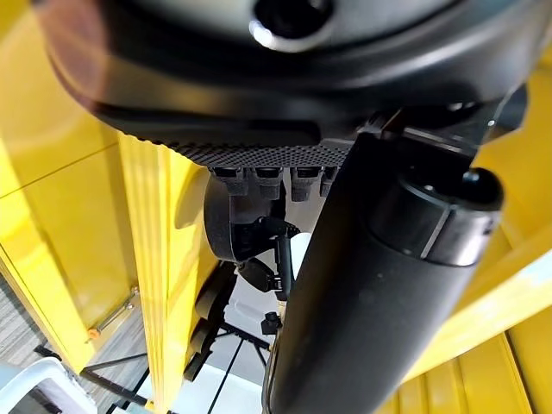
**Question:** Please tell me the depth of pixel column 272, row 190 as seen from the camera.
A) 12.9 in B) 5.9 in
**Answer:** B

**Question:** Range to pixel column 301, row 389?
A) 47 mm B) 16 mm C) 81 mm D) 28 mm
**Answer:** C

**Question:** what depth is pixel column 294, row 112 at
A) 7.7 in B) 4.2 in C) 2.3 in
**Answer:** C

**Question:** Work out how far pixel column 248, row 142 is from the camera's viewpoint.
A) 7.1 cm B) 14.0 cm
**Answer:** A

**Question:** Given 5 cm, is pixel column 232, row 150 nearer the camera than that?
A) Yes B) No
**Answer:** B

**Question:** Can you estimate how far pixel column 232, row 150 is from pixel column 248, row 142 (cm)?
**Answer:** 1.4 cm

